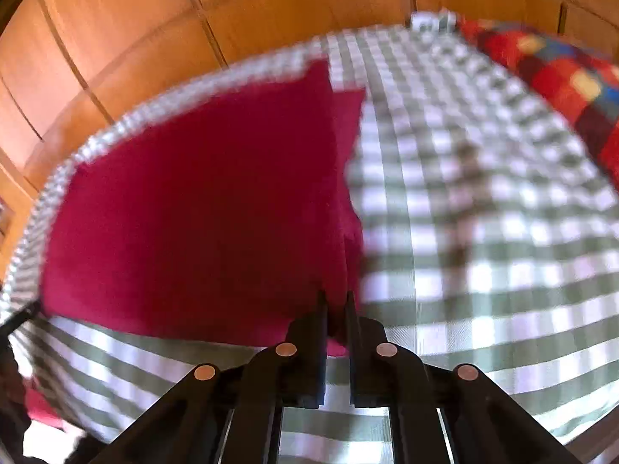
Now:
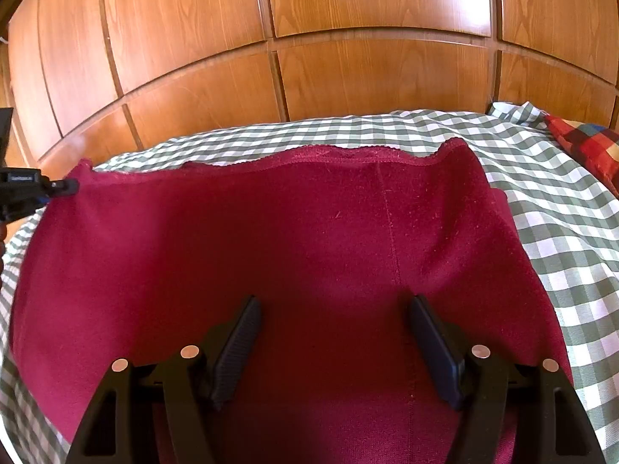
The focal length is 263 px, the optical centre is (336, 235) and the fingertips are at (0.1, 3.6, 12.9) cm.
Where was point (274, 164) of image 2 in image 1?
[197, 110]
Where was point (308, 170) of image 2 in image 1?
[213, 110]
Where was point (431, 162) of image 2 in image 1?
[295, 81]
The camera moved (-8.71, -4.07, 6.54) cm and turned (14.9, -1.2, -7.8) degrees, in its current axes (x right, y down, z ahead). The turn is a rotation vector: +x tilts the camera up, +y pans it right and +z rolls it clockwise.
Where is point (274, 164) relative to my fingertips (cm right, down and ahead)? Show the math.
In image 1: (197, 110)
Lens distortion: too large to triangulate
Depth by eye: about 18.0 cm
Right of the camera: about -4.4 cm
Down from the camera: about -5.1 cm
Offset = (right, down, depth) - fingertips = (-4.4, -5.1, 18.0) - (0.1, 3.6, 12.9) = (-4.5, -8.7, 5.1) cm
Between the fingers? no
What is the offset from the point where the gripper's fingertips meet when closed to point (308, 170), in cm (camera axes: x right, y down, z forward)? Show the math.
In image 1: (213, 110)
Lens distortion: too large to triangulate
Depth by eye: about 17.2 cm
Right of the camera = (x - centre x) * depth / focal length = (308 - 336) * 17.2 / 263 = -1.8 cm
Down from the camera = (y - centre y) * depth / focal length = (170 - 235) * 17.2 / 263 = -4.3 cm
Offset = (right, down, depth) - fingertips = (-1.8, -4.3, 17.2) - (0.1, 3.6, 12.9) = (-1.9, -7.9, 4.3) cm
Between the fingers? no
